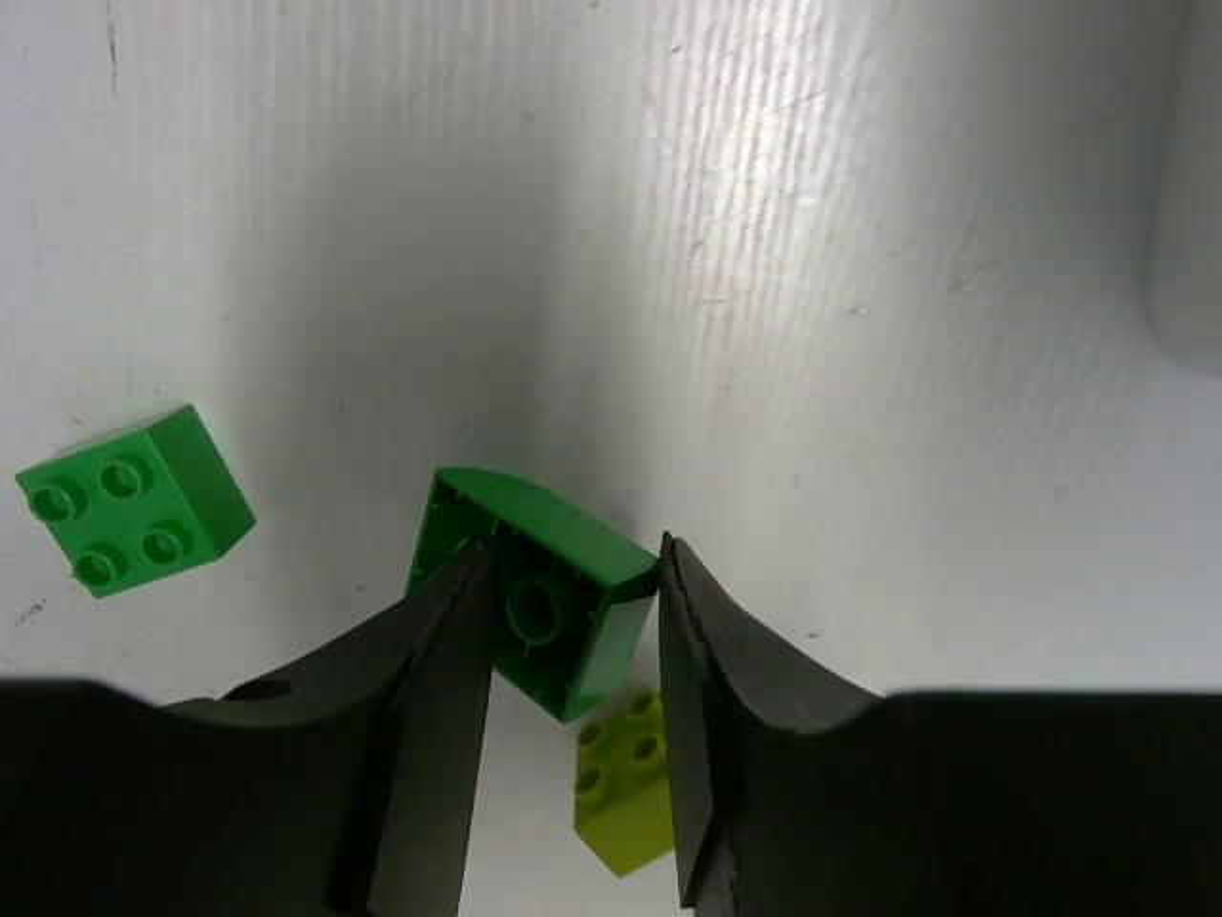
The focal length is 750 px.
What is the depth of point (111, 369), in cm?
16.5
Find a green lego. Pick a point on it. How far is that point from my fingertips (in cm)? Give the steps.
Where the fingertips would meet: at (579, 553), depth: about 14.9 cm
Green lego: at (142, 505), depth: about 15.7 cm
Ahead = object depth - fingertip depth = 15.7 - 14.9 = 0.8 cm
Right of the fingertips: about -9.3 cm
Down from the fingertips: about -0.9 cm
Distance = sqrt(ahead^2 + right^2 + down^2) = sqrt(0.8^2 + (-9.3)^2 + (-0.9)^2) = 9.4 cm
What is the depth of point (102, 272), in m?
0.157
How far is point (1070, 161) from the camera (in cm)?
15.2
